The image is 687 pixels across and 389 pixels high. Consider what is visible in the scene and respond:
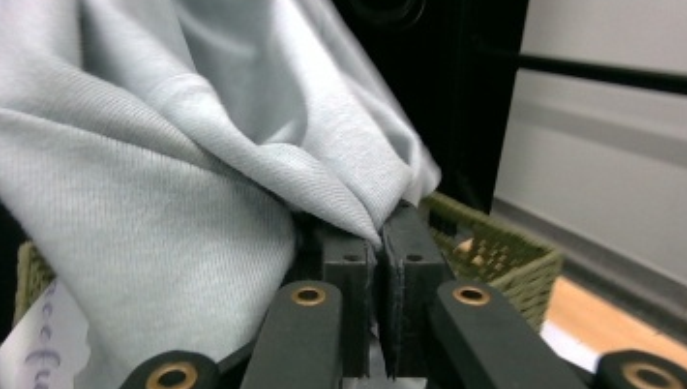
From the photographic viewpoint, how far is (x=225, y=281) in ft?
0.280

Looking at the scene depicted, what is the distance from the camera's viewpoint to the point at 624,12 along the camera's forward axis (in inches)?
47.75

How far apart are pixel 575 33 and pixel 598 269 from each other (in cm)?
76.1

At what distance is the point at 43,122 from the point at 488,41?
1454 millimetres

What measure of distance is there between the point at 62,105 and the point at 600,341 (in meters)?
0.490

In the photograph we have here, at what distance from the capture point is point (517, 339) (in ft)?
0.197

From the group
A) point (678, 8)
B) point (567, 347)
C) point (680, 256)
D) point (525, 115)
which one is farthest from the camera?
point (525, 115)

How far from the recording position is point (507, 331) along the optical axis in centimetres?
6.2

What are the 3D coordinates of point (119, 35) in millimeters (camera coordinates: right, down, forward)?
(-50, -36, 93)

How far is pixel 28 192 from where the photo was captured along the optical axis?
0.254ft

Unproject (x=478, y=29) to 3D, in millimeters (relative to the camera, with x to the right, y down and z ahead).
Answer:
(431, -524, 1362)

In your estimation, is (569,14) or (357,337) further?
(569,14)

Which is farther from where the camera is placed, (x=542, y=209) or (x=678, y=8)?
(x=542, y=209)

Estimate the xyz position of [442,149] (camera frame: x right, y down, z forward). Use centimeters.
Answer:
(35.0, -15.8, 151.2)

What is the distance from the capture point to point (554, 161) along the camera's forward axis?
4.962 feet

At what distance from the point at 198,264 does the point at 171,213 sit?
0.038 ft

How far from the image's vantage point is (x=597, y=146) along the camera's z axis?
1384mm

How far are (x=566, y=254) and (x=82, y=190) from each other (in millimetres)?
1632

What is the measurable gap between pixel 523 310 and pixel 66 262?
0.333 meters

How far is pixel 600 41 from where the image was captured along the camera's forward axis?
1275 millimetres

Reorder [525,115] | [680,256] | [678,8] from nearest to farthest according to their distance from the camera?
[678,8] < [680,256] < [525,115]

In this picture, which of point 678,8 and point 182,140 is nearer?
point 182,140

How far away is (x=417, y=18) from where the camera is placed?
1.413m
